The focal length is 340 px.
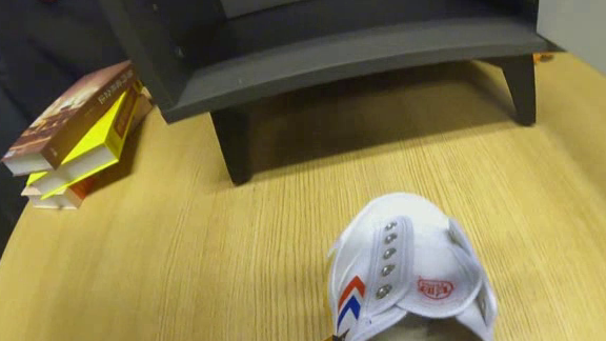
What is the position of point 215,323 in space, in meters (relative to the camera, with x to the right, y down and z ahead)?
(-0.078, 0.144, 0.256)

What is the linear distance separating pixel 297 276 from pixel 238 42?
0.310m

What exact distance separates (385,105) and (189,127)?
0.945 ft

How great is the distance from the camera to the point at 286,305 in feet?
0.832

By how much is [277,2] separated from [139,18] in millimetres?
347

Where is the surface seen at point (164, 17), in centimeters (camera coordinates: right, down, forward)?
(-13.6, -16.9, 28.1)

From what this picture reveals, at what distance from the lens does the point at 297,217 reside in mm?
319

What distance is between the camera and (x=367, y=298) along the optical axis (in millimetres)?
141

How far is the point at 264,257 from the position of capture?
0.967 ft

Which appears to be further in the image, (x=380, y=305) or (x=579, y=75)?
(x=579, y=75)

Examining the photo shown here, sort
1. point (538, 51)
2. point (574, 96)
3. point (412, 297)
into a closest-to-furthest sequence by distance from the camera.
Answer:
point (412, 297), point (538, 51), point (574, 96)

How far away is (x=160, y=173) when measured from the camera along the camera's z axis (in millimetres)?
439

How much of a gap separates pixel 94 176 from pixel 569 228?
623 millimetres

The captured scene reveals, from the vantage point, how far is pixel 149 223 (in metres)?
0.370

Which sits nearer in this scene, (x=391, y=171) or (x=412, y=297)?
(x=412, y=297)

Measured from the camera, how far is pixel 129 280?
316 mm

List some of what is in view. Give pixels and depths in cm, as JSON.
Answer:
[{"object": "pale wood-grain counter", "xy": [169, 305], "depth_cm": 28.1}]

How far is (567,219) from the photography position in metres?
0.234
